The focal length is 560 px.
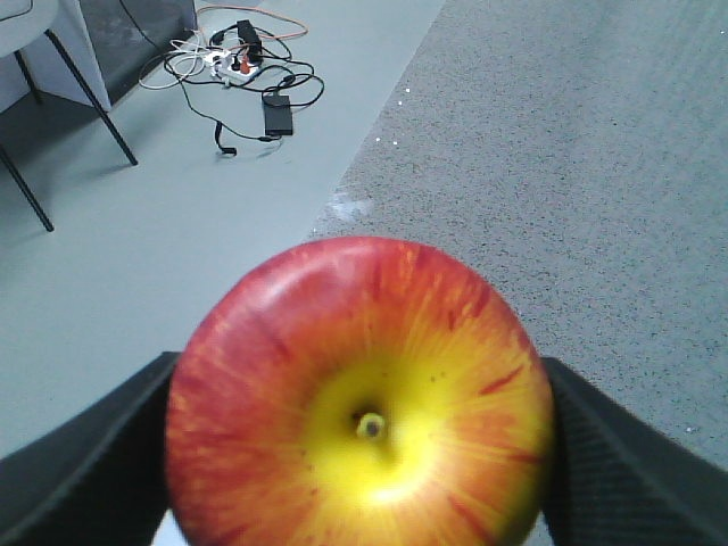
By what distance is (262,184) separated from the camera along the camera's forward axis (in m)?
1.86

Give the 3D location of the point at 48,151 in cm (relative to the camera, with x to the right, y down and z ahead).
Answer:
(-104.5, -34.8, 188.4)

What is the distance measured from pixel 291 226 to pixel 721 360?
4.436 feet

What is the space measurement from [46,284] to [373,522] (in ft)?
5.58

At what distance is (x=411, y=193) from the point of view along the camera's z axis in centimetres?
65.1

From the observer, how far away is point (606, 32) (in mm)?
937

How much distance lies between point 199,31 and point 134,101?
1.795 ft

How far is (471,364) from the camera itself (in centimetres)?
9.9

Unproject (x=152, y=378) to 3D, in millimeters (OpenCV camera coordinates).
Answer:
(-38, 22, 103)

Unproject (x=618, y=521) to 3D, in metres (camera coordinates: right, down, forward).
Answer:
(0.036, 0.037, 0.079)

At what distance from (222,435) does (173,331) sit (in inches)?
58.49

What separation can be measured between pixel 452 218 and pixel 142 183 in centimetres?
145.7

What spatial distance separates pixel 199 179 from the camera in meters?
1.85

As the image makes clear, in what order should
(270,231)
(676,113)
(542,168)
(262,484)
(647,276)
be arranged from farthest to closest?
(270,231), (676,113), (542,168), (647,276), (262,484)

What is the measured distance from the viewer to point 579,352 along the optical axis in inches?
20.83

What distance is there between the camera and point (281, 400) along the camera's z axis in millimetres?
93

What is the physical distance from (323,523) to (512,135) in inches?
27.92

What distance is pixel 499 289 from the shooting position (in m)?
0.57

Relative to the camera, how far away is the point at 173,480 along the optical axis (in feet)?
0.30

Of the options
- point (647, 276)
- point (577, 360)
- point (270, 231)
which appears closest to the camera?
point (577, 360)

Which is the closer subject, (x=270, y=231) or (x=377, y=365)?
(x=377, y=365)

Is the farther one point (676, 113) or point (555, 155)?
point (676, 113)

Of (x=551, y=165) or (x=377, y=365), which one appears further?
(x=551, y=165)
